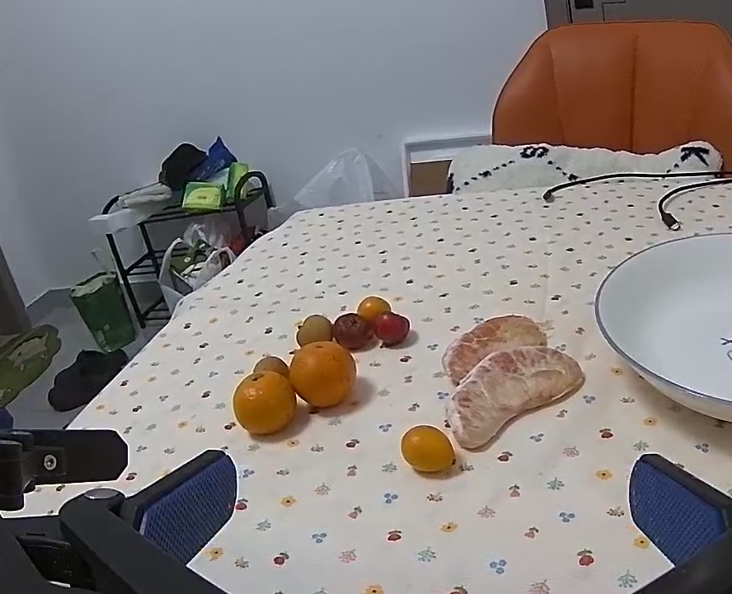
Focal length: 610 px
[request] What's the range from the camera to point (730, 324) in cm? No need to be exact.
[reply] 35 cm
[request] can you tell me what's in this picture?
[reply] a gripper reaches over a table with a patterned cloth, where small fruits, peeled citrus segments and a white dish are laid out, with a chair and a cluttered rack behind.
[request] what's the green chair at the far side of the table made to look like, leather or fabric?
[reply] the chair is orange-brown, not green, and looks like leather
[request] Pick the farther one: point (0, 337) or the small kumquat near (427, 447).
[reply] point (0, 337)
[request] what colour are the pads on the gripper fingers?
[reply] dark blue
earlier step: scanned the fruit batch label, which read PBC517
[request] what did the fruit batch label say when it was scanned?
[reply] the fruit batch label read PBC517.
